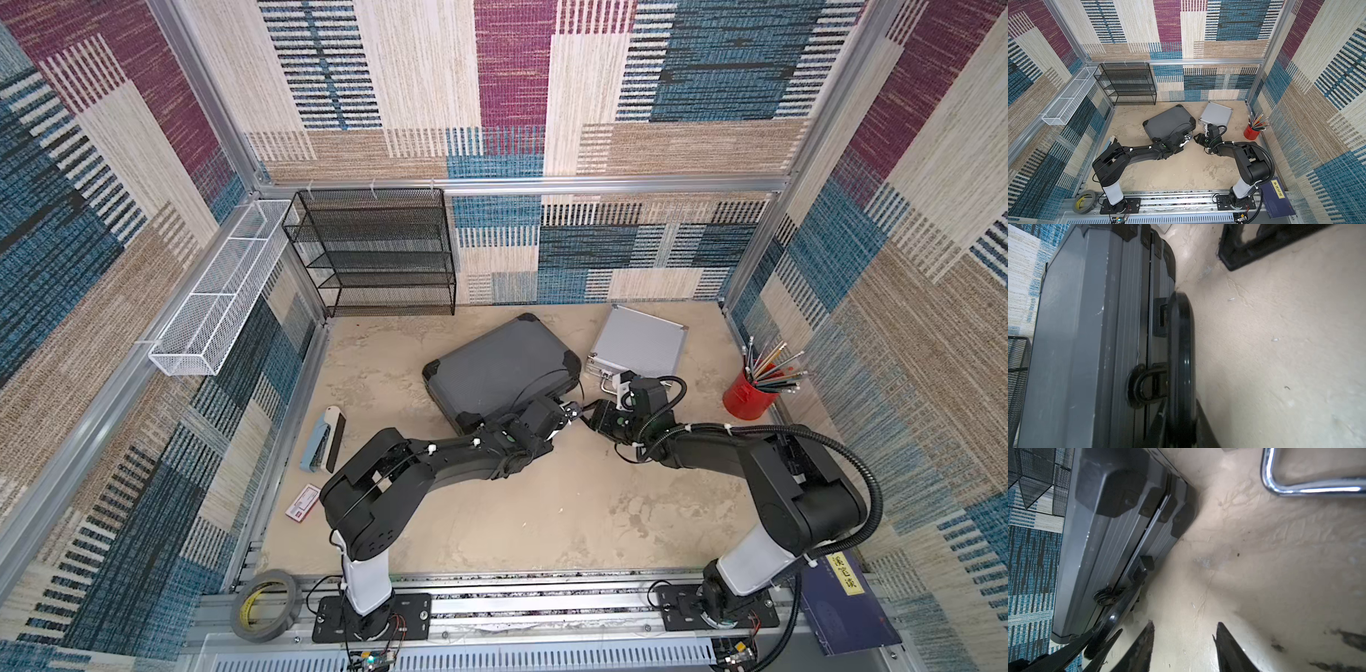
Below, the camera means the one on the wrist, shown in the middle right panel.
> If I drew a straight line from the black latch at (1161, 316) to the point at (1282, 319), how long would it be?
3.8 in
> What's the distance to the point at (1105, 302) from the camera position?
3.3 in
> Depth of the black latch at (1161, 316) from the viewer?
4.3 in
